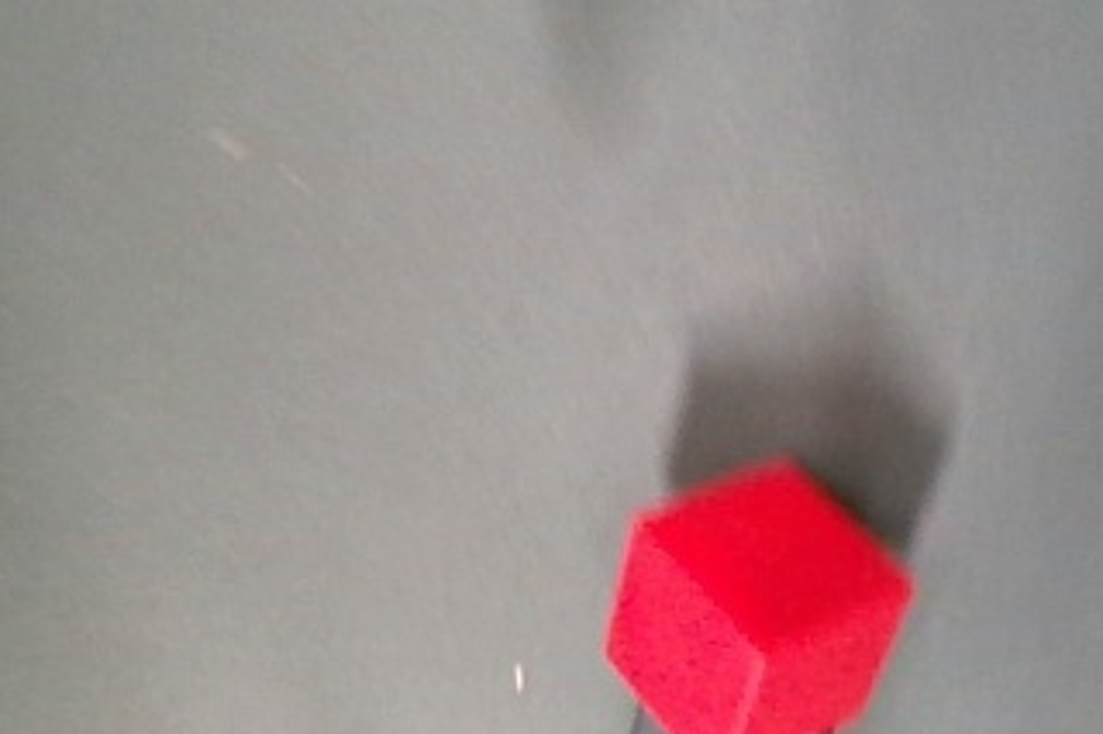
Measure the width of the red cube at <756, 601> from the image. Tell me briefly.

Somewhere near 0.048 meters.

How far does the red cube at <756, 601> lie from the point of view of this shot? Tell me briefly.

About 0.212 meters.

